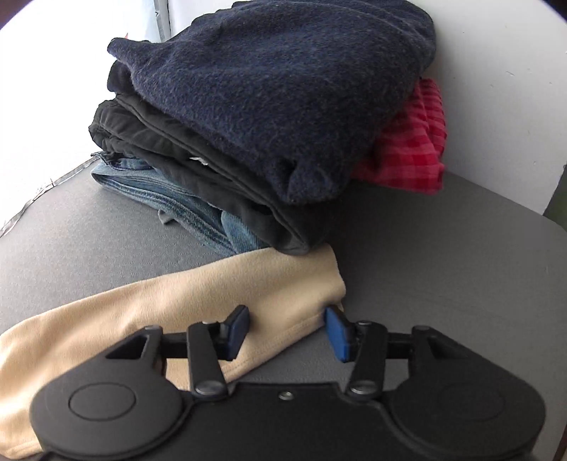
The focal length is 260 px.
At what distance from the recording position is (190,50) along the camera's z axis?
0.415 ft

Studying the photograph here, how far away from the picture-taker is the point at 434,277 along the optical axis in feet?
0.627

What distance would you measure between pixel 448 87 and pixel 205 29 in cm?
25.4

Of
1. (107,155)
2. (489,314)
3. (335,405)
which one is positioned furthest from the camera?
(107,155)

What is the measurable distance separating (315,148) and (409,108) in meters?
0.103

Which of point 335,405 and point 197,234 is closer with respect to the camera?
point 335,405

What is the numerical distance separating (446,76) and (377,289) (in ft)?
0.810

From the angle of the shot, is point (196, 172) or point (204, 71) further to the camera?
point (196, 172)

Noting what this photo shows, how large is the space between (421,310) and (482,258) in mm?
97

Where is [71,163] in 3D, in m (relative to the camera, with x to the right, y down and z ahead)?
(-0.416, -0.159, 0.358)

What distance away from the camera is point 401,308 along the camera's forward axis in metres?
0.174

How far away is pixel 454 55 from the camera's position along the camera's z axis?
184 millimetres

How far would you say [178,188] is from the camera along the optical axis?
0.751ft

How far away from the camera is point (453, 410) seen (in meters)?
0.042

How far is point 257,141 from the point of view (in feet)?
0.344

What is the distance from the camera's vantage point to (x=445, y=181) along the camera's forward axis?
28.4 centimetres

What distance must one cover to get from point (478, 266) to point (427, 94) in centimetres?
16.2

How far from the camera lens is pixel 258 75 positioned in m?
0.101

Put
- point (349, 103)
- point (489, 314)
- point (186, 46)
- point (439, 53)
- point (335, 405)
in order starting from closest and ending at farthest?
point (335, 405) → point (349, 103) → point (186, 46) → point (489, 314) → point (439, 53)

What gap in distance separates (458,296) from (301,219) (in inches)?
5.59

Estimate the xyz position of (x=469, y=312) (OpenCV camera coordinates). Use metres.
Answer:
(0.138, 0.051, 0.165)

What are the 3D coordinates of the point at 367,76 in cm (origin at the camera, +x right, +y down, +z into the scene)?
(3.8, -8.4, 10.7)

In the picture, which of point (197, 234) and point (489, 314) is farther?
point (197, 234)
